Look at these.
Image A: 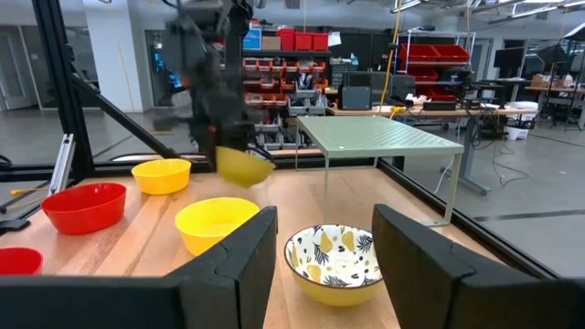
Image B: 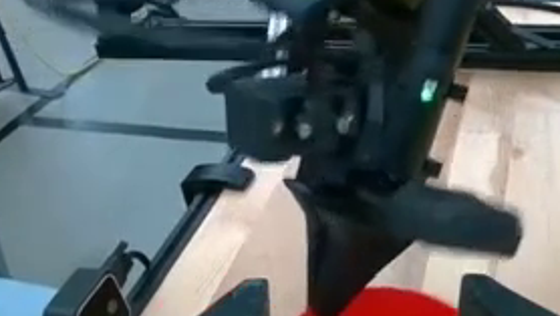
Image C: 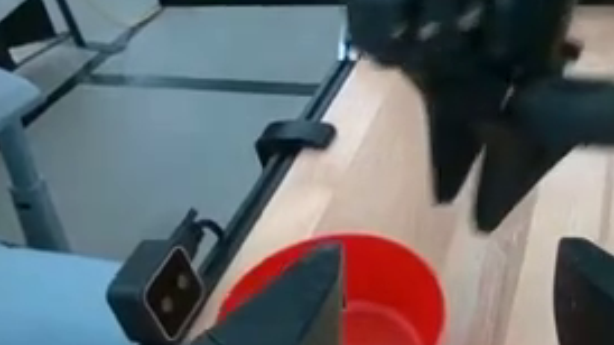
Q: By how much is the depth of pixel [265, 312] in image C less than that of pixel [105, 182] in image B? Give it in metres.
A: 1.97
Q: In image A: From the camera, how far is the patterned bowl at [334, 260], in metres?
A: 0.37
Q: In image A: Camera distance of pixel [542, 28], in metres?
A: 4.32
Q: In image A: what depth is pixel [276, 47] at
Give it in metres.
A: 2.13
